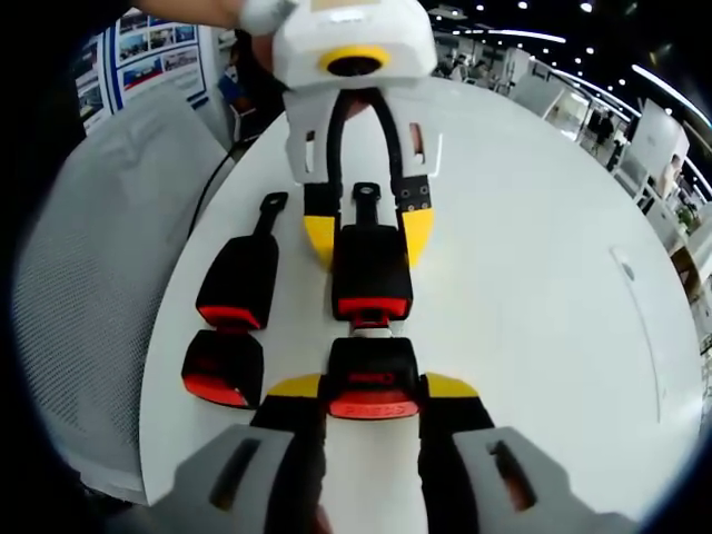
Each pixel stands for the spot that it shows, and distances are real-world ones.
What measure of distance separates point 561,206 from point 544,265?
0.565ft

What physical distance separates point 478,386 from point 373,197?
7.56 inches

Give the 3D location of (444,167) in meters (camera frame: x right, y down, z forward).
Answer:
(0.110, -0.142, 0.288)

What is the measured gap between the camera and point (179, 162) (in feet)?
0.68

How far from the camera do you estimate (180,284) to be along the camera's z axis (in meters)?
0.17

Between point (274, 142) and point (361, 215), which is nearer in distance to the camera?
point (361, 215)

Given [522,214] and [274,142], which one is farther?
[274,142]

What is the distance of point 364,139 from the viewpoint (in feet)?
1.10

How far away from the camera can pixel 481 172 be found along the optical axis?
0.29 meters

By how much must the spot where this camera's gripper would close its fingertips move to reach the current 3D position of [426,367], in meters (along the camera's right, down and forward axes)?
(0.036, 0.001, 0.014)

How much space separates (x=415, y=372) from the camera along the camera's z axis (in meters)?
0.11

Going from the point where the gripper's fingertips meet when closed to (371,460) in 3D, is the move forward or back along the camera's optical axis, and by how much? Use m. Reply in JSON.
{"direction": "back", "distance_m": 0.021}

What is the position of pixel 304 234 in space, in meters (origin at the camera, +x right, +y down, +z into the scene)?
(-0.054, -0.033, 0.206)

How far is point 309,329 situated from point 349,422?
0.222 ft

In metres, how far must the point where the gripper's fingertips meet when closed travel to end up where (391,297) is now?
0.05

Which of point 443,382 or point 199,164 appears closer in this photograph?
point 443,382

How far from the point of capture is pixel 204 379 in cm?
10.1

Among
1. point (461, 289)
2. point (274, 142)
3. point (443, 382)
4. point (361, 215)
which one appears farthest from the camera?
point (274, 142)

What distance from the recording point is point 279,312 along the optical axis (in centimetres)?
16.1

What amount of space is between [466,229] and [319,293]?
15.2cm

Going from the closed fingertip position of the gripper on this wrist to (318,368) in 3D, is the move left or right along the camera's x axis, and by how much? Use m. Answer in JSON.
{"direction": "left", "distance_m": 0.033}

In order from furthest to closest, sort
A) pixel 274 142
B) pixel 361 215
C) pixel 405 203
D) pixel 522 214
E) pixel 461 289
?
pixel 274 142 → pixel 522 214 → pixel 361 215 → pixel 461 289 → pixel 405 203

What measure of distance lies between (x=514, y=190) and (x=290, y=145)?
11.71 inches

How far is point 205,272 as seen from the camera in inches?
7.13

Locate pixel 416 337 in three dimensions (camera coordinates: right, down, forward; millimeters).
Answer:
(35, 45, 152)

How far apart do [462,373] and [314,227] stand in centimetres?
13.9

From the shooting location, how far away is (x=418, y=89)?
0.10m
